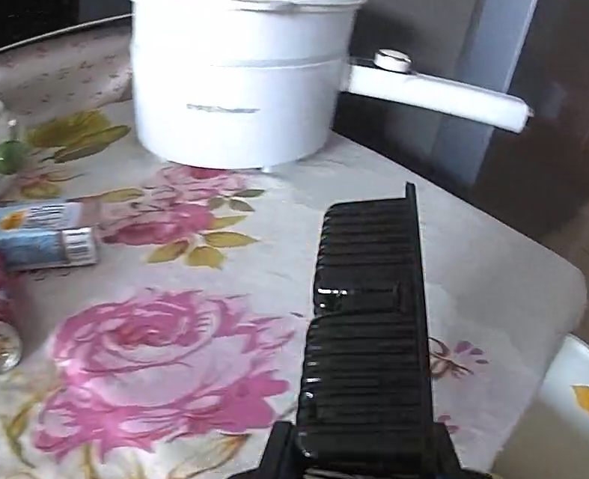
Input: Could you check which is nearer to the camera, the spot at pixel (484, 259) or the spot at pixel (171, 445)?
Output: spot at pixel (171, 445)
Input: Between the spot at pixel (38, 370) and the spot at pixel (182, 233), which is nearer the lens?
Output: spot at pixel (38, 370)
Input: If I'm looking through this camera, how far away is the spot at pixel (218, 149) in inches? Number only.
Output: 16.6
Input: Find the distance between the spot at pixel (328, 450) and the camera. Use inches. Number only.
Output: 3.8
